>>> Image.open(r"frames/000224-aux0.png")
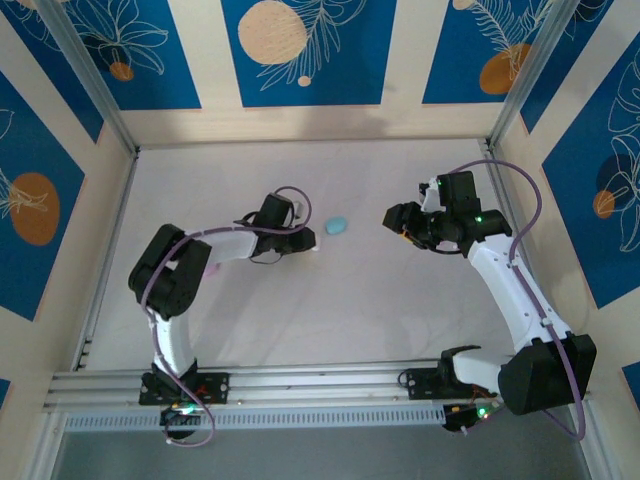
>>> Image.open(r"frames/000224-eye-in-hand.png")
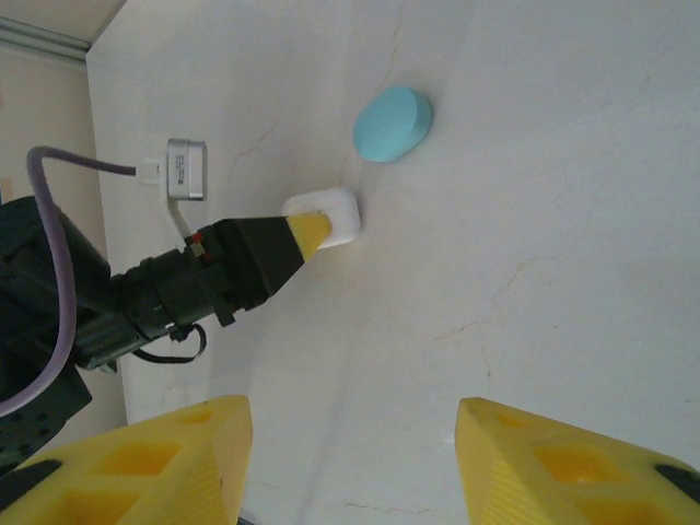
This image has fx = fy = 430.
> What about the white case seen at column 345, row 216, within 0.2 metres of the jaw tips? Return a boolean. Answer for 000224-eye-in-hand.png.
False
